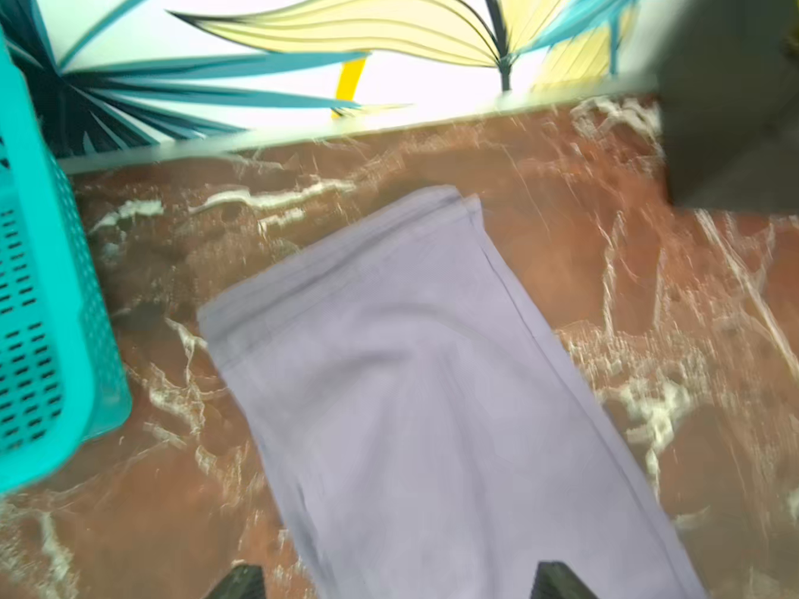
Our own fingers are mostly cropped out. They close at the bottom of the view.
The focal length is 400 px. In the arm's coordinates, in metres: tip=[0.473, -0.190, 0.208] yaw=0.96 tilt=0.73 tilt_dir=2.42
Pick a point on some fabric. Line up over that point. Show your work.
Fabric: pixel (452, 467)
Where the gripper would land: (371, 501)
Error right in the image ≈ 0.058 m
Error up in the image ≈ 0.021 m
Image right, in the arm's axes = (cos(yaw), sin(yaw)) = (cos(0.96), sin(0.96)) = (0.574, 0.819)
Image up, in the arm's axes = (-sin(yaw), cos(yaw)) = (-0.819, 0.574)
Move = error right × image right + error up × image up = 0.058 × (0.574, 0.819) + 0.021 × (-0.819, 0.574) = (0.016, 0.060) m
New position = tip + move = (0.473, -0.190) + (0.016, 0.060) = (0.489, -0.130) m
Distance to move = √(0.016² + 0.060²) = 0.062 m
Lined up before moving (within 0.02 m)? 0.062 ≥ 0.02, so no
